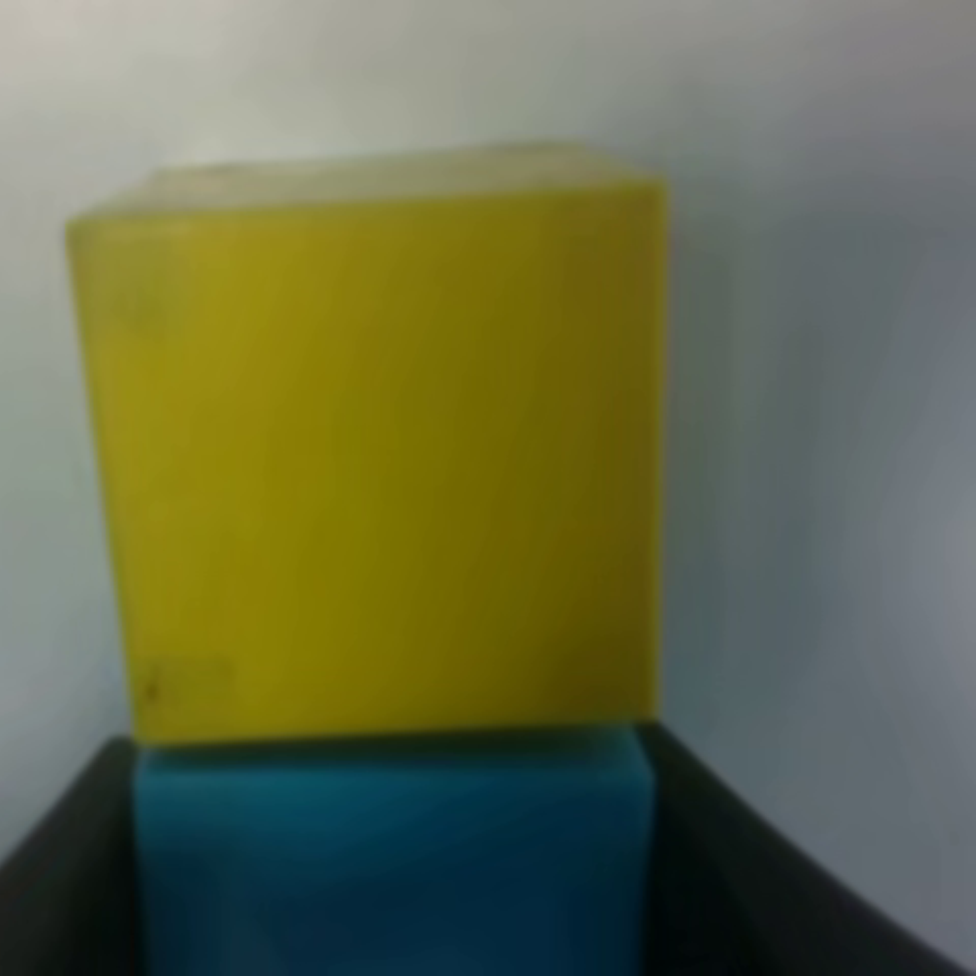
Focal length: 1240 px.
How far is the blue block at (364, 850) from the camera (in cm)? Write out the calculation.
Real span ≈ 4.1 cm
Endpoints: (137, 850), (647, 850)
Span in pixels = 647 - 137 = 510 px
Distance from the camera = focal length * real span / span in pixels = 1240 * 4.1 / 510 = 10.0 cm
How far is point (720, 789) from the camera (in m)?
0.10
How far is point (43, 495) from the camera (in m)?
0.13
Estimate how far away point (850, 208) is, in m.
0.12
